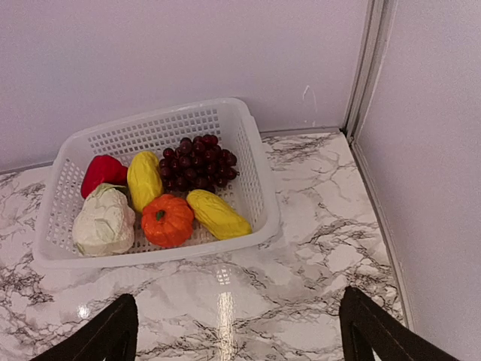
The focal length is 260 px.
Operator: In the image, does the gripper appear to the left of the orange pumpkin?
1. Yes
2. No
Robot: 2.
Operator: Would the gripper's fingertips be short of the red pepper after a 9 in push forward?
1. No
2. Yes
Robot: 2.
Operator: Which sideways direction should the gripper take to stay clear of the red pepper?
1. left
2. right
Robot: 2.
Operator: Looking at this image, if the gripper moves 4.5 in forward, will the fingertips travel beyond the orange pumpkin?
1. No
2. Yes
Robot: 1.
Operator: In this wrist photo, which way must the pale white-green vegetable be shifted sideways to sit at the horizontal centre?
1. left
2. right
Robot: 2.
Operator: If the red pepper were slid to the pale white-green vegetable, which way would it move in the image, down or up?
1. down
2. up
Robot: 1.
